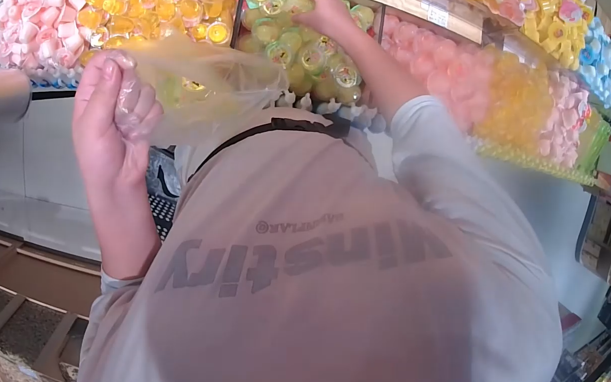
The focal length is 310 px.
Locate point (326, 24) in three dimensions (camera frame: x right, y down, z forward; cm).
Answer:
(4.4, -28.4, 47.7)

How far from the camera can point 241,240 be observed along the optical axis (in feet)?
0.822

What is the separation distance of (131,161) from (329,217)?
18.7 centimetres

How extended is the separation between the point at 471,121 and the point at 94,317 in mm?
792

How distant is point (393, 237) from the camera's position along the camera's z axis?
24.3 centimetres

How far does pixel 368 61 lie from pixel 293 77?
0.176 meters

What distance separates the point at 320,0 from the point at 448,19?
1.154ft

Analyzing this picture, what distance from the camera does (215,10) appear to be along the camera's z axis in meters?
0.482

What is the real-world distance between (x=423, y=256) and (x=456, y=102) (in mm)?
493

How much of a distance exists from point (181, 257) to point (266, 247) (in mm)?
73

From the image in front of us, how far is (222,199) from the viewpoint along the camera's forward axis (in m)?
0.293

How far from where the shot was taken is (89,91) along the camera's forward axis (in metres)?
0.196

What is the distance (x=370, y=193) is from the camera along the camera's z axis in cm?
30.2

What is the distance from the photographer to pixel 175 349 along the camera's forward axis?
0.615ft

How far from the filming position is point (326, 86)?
63.2 cm

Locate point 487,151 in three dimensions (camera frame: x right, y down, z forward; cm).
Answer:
(48.8, -9.5, 71.3)

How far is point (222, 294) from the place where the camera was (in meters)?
0.215

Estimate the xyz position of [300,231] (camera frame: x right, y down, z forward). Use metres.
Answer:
(-0.004, 0.035, 0.267)
